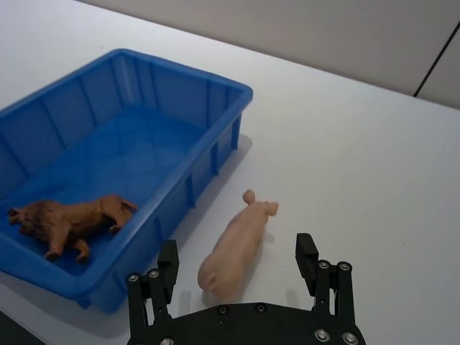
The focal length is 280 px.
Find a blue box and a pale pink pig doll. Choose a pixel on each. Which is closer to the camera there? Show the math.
Blue box: at (180, 66), depth ≈ 31.4 cm
Pale pink pig doll: at (233, 248), depth ≈ 19.2 cm
Compare the depths: 19.2 < 31.4
Closer: pale pink pig doll
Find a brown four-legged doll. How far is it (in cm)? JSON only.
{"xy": [67, 220], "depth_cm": 21.4}
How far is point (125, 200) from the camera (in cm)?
25.1
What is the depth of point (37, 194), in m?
0.27
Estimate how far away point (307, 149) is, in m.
0.34
